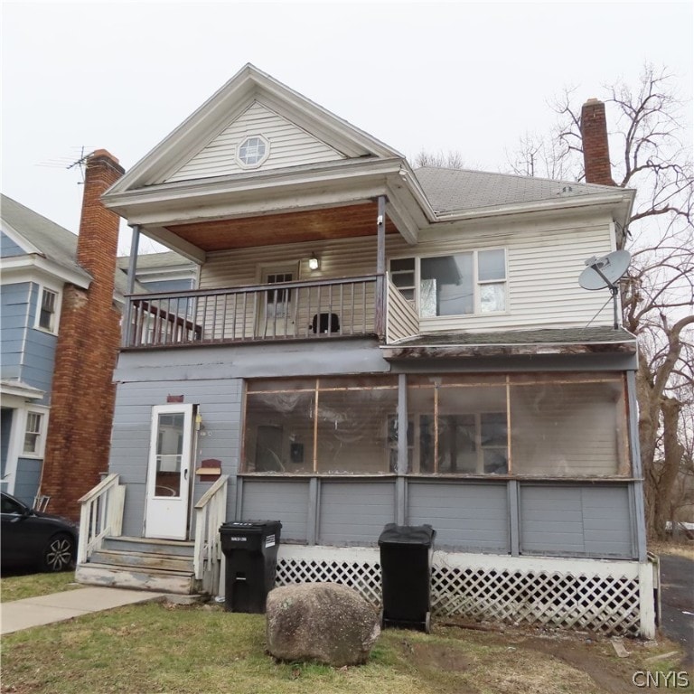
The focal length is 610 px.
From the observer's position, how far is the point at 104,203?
1127 centimetres

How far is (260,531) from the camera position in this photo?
8.27 metres

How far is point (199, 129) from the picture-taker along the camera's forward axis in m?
11.3

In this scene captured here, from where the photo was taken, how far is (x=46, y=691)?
4.86m

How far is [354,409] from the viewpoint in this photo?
9906 mm

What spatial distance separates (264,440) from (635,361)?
227 inches

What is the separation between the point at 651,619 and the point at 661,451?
2254cm

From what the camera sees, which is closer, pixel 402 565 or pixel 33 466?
pixel 402 565

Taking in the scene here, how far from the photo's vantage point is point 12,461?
41.5 feet

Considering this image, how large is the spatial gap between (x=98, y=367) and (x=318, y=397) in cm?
762

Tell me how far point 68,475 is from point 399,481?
8.53m

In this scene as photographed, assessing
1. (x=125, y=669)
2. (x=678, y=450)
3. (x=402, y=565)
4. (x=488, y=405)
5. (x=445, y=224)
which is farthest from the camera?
(x=678, y=450)

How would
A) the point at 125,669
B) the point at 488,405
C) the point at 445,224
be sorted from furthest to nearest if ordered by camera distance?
the point at 445,224
the point at 488,405
the point at 125,669

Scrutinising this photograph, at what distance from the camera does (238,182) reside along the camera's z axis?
1043 centimetres

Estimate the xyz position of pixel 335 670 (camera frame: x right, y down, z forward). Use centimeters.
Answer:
(-10, 287, 538)

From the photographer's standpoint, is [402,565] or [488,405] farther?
[488,405]

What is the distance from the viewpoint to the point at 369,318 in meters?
11.8

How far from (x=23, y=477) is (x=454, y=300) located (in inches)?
383

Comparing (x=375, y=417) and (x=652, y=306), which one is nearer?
(x=375, y=417)

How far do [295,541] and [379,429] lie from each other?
223cm

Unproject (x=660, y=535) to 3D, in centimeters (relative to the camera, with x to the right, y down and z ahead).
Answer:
(1116, 672, 2166)

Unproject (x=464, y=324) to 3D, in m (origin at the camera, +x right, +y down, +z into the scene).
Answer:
(2.19, -0.41, 11.30)

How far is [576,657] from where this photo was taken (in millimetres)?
6715
